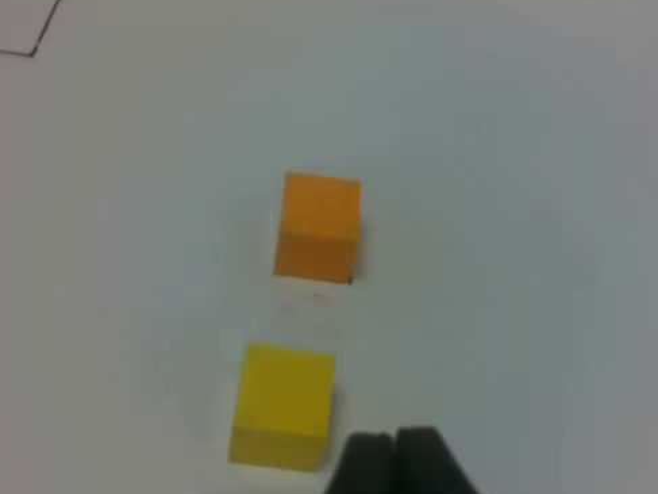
Question: What's the straight distance from pixel [184, 14] over to pixel [635, 475]? Measure in centimetres.
Answer: 40.5 cm

Question: Say the depth of pixel [635, 475]. Measure in centimetres.
Answer: 40.5 cm

Question: Quick one: pixel [184, 14] or pixel [389, 337], which is farther out from the camera?
Answer: pixel [184, 14]

Question: In three-dimensional space, how far apart are pixel [47, 431] and pixel [134, 375]? Measure in centimetres.
Answer: 4.5 cm

Question: Range to pixel [47, 431]? Measure in centimetres.
Answer: 37.0 cm

Question: Taking depth into account, what's the distance between pixel [158, 364] and pixel [256, 68]? Measure in centimetres.
Answer: 23.2 cm

Question: Do you think pixel [134, 375] or pixel [256, 68] is closer to the camera?
Answer: pixel [134, 375]

